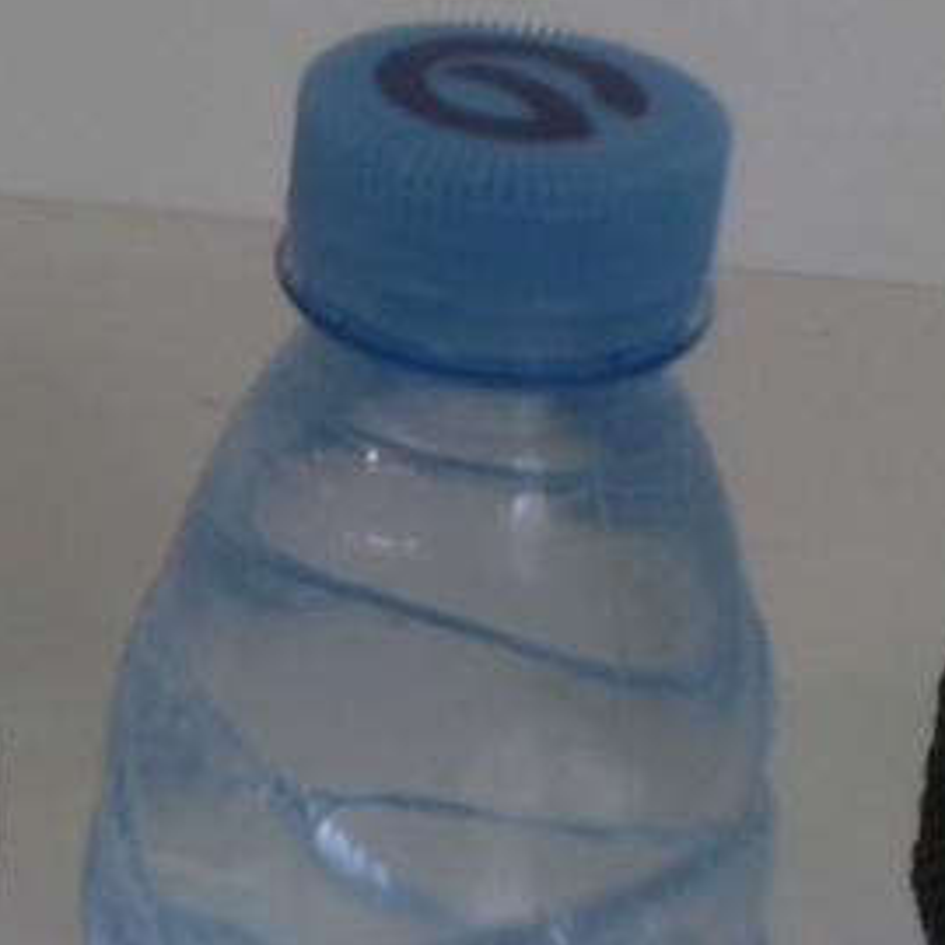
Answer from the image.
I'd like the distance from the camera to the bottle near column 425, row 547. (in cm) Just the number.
32.9

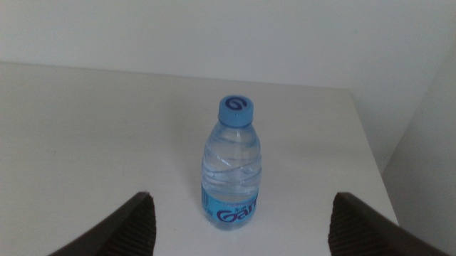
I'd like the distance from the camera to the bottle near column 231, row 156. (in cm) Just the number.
30.1

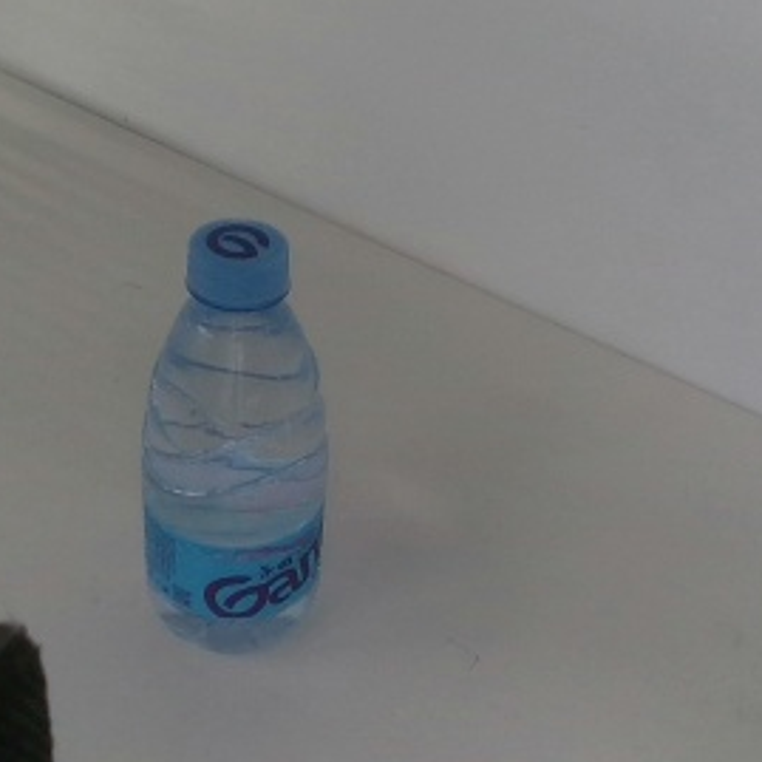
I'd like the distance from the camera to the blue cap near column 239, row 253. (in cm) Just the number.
39.5

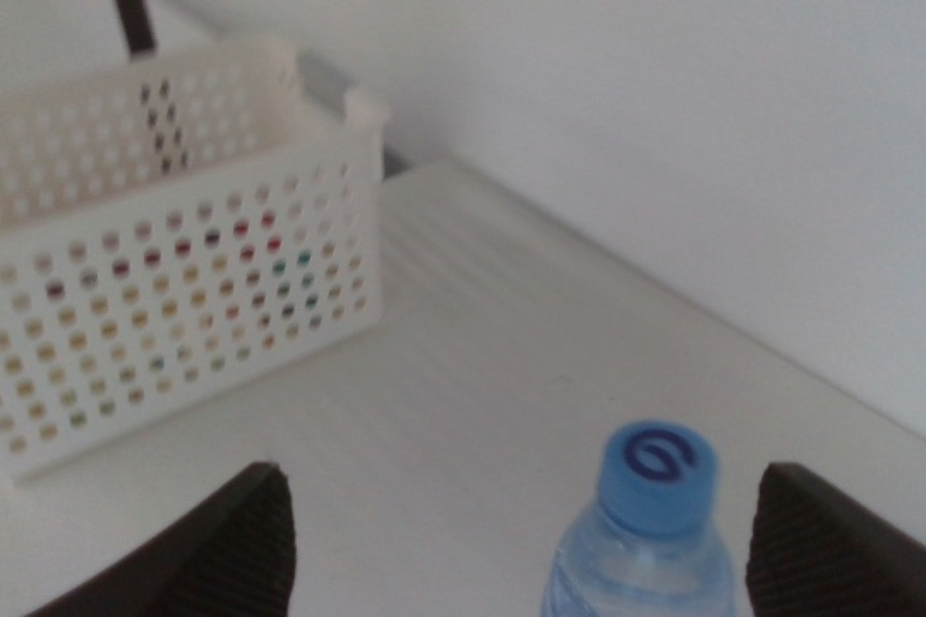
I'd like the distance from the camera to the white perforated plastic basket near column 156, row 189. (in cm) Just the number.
36.4

